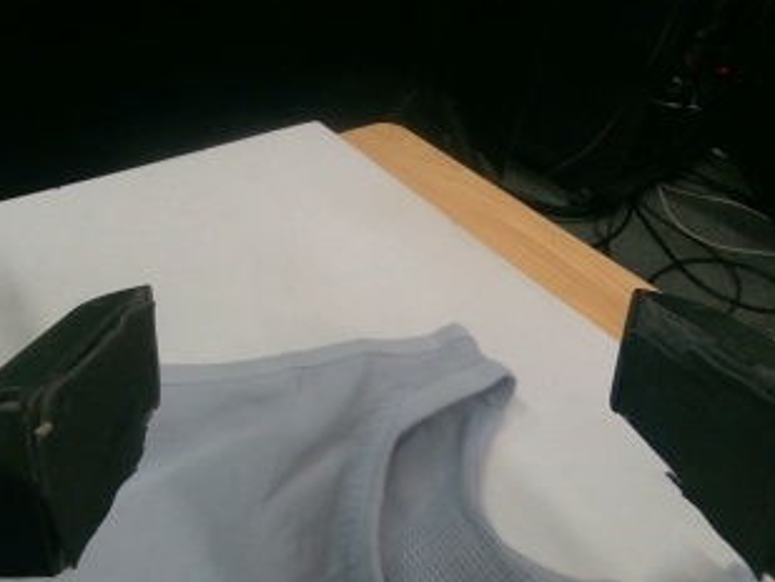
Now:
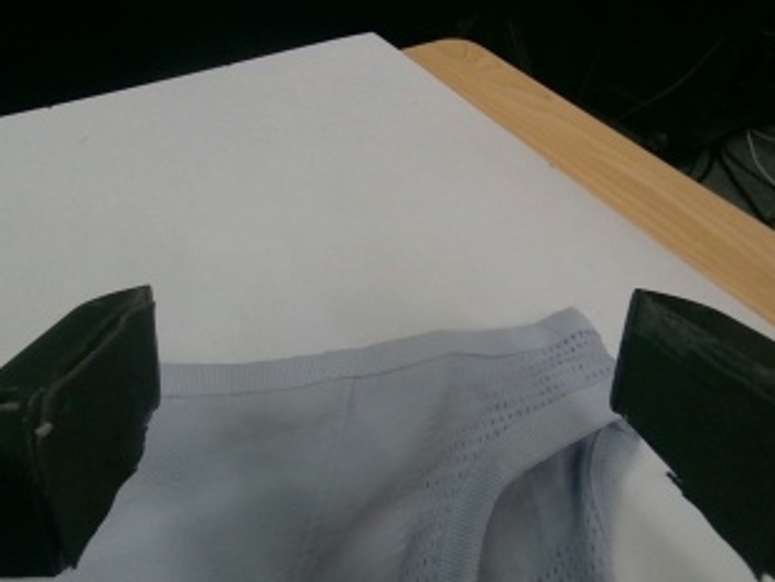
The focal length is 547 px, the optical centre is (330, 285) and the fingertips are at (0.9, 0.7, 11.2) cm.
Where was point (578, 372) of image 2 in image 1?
[456, 363]
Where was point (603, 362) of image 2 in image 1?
[475, 357]
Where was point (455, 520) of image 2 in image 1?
[370, 459]
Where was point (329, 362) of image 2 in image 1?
[284, 360]
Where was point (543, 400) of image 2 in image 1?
[430, 381]
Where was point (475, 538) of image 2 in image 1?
[382, 466]
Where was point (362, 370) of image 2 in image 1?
[307, 363]
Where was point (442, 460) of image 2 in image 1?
[361, 420]
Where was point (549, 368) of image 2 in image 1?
[437, 361]
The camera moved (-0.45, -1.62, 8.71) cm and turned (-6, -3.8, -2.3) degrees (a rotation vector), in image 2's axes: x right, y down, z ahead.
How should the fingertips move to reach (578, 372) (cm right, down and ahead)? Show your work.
Same point in image 1: (456, 363)
Lens distortion: small
With the camera's turn undone = (456, 363) rotated by (6, 3.8, 2.3) degrees = (491, 312)
Parallax in x = 491 − 578 = -87 px
Pixels from centre = 491 − 330 = 161 px
Depth = (focal length × move right − pixels from centre × move ahead) ÷ parallax = (547 × (-0.45) − 161 × 8.71) ÷ (-87) = (-246.15 − 1402.31) ÷ (-87) = -1648.46 ÷ (-87) = 18.9 cm
Right of the camera = (x − centre x) × depth ÷ focal length = (578 − 330) × 18.9 ÷ 547 = 8.6 cm
Down from the camera = (y − centre y) × depth ÷ focal length = (372 − 285) × 18.9 ÷ 547 = 3.0 cm
From the fingertips = (right, down, depth) − fingertips = (8.6, 3.0, 18.9) − (0.9, 0.7, 11.2) = (7.7, 2.3, 7.7) cm
Would closing now pinch that exact spot? no
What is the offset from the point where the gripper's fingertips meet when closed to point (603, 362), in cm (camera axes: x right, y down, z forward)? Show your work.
Same point in image 1: (475, 357)
Lens distortion: small
With the camera's turn undone = (475, 357) rotated by (6, 3.8, 2.3) degrees = (511, 307)
Parallax in x = 511 − 603 = -92 px
Pixels from centre = 511 − 330 = 181 px
Depth = (focal length × move right − pixels from centre × move ahead) ÷ parallax = (547 × (-0.45) − 181 × 8.71) ÷ (-92) = (-246.15 − 1576.51) ÷ (-92) = -1822.66 ÷ (-92) = 19.8 cm
Right of the camera = (x − centre x) × depth ÷ focal length = (603 − 330) × 19.8 ÷ 547 = 9.9 cm
Down from the camera = (y − centre y) × depth ÷ focal length = (362 − 285) × 19.8 ÷ 547 = 2.8 cm
From the fingertips = (right, down, depth) − fingertips = (9.9, 2.8, 19.8) − (0.9, 0.7, 11.2) = (9.0, 2.1, 8.6) cm
Would closing now pinch that exact spot? no
